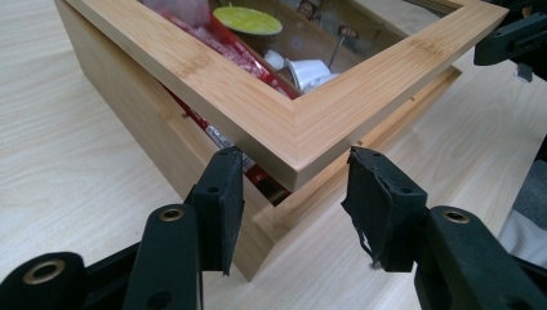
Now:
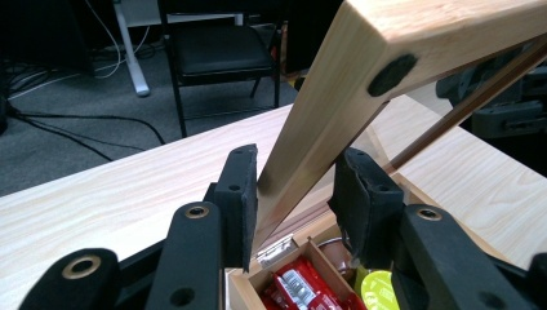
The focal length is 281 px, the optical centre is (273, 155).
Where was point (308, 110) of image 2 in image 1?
moved
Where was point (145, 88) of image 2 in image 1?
out of view
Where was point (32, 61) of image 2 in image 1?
out of view
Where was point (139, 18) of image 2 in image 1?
out of view
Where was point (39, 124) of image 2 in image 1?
out of view
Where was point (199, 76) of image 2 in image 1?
out of view
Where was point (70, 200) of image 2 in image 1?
out of view
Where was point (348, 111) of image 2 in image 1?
moved
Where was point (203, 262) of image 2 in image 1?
on the gripper
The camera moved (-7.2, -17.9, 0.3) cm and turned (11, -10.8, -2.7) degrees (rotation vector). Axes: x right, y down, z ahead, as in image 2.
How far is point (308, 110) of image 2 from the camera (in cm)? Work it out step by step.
Same point in image 1: it moved, so can't triangulate
Estimated depth ≈ 7.2 cm
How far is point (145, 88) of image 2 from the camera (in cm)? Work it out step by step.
Same point in image 1: out of view, so can't triangulate
Estimated depth ≈ 157.8 cm
